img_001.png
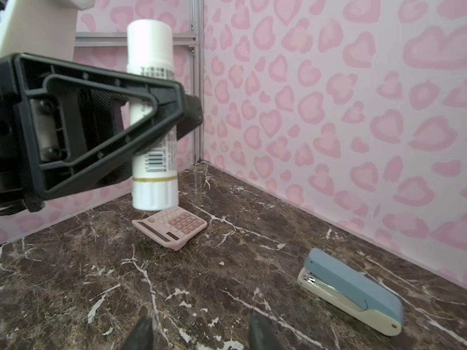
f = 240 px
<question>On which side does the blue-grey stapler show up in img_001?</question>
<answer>right</answer>
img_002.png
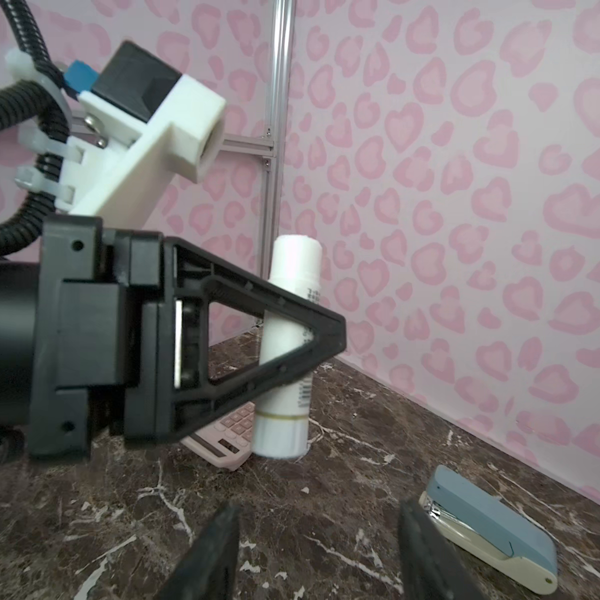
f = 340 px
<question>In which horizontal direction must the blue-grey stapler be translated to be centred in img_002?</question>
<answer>left</answer>
